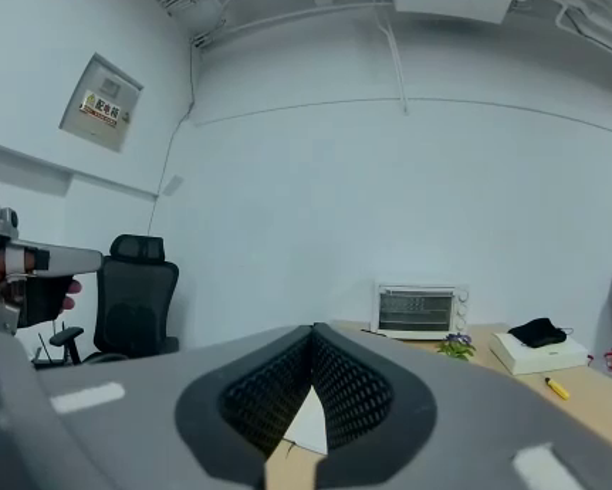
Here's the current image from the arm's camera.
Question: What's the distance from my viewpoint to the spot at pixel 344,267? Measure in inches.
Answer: 46.3 inches

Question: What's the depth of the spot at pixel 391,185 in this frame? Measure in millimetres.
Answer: 1118 millimetres

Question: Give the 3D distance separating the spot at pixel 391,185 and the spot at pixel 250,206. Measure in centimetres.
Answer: 86.8 centimetres

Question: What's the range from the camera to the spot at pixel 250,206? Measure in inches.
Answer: 52.8 inches

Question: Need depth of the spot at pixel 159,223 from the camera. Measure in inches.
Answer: 58.7 inches

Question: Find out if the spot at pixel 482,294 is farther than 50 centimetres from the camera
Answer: yes

